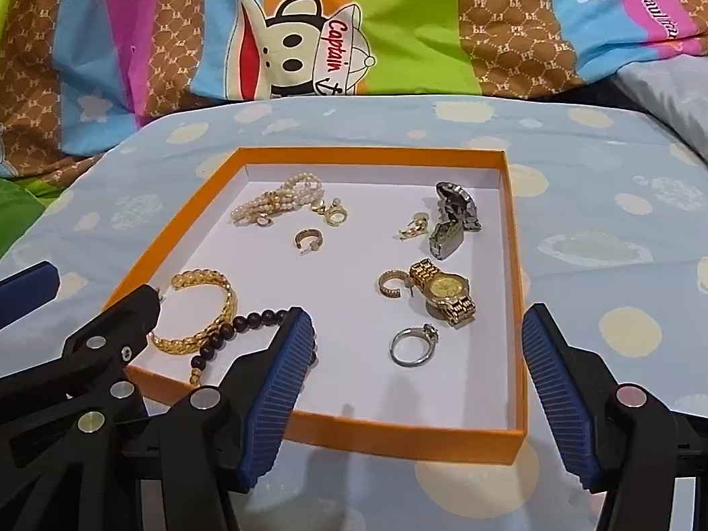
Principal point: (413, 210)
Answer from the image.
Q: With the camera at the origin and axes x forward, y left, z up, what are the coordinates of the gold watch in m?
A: 0.204, -0.015, -0.039
